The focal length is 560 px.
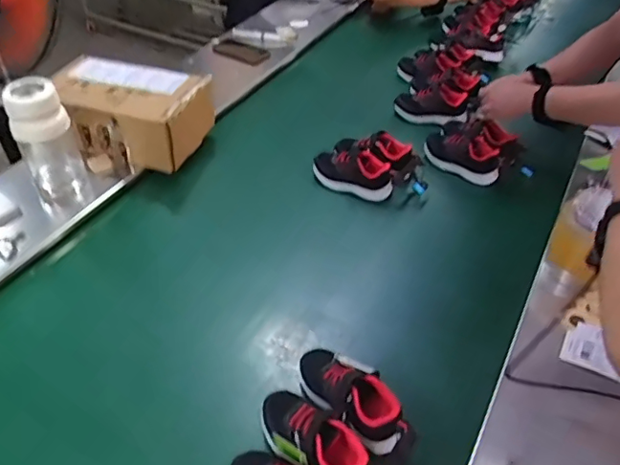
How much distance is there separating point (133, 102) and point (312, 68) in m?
0.51

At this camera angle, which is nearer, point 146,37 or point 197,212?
point 197,212

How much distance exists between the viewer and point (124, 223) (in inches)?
42.15

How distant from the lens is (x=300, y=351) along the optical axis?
83.6cm

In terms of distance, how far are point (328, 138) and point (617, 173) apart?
0.90 metres

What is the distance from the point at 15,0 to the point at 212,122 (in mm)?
674

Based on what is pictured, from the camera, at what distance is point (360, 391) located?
2.394 ft

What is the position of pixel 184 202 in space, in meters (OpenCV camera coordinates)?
(-0.250, -0.060, 1.109)

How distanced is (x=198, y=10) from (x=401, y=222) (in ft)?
6.37

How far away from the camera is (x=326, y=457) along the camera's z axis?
26.87 inches

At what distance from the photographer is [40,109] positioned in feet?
3.11

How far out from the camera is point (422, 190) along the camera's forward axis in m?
1.06

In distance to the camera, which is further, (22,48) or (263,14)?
(263,14)

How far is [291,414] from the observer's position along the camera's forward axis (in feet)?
2.32

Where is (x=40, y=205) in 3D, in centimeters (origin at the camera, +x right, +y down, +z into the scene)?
(-51.7, -5.2, 107.0)

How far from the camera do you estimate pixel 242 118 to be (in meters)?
1.29

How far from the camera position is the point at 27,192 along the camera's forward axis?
1050mm

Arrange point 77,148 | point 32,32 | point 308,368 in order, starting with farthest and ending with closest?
point 32,32, point 77,148, point 308,368

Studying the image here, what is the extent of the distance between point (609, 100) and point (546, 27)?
2.440 ft

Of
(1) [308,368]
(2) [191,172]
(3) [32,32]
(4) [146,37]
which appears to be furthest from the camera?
(4) [146,37]

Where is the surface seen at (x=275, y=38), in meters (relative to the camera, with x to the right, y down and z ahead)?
(-0.091, -0.503, 1.449)

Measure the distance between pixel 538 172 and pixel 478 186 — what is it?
11.4cm
